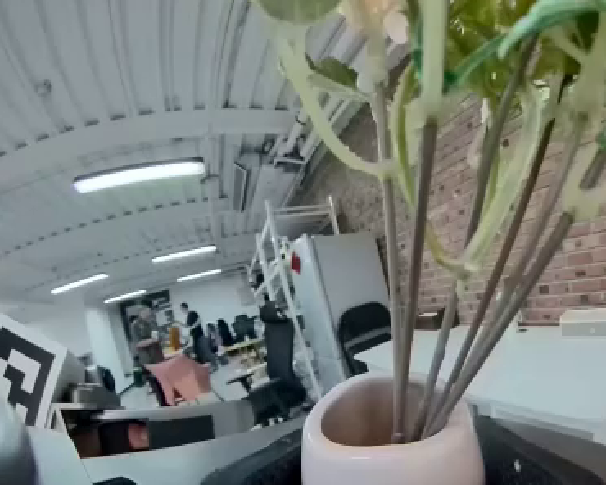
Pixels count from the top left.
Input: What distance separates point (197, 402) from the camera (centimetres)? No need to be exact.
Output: Its depth is about 271 cm.
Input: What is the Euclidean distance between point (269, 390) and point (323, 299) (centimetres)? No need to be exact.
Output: Roughly 83 cm.
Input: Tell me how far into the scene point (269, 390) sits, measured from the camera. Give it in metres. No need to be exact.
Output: The camera is 1.67 m from point (269, 390).
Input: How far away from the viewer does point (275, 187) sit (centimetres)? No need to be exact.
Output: Point (275, 187) sits about 323 cm away.
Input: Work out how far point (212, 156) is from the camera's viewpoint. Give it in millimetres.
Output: I'd estimate 2893 mm.
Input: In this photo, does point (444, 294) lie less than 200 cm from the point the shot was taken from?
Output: yes
